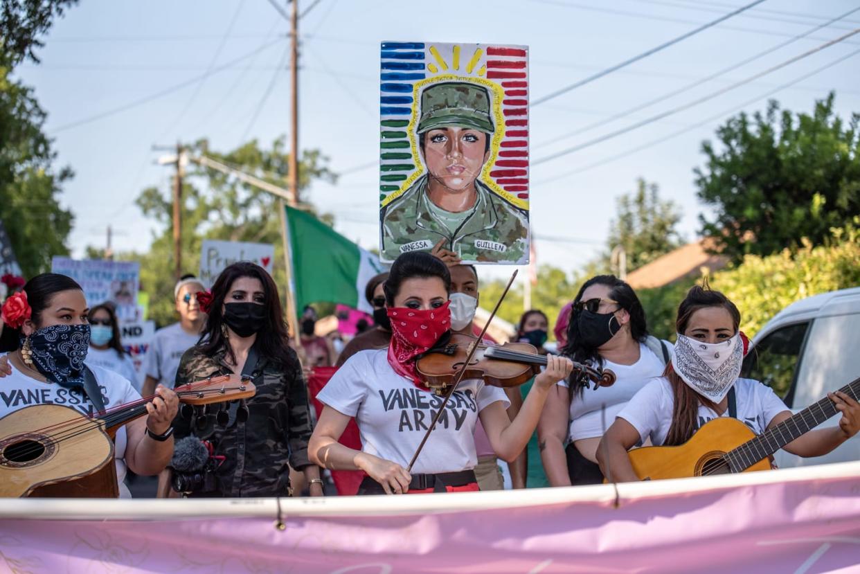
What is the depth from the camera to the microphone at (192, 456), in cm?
435.9
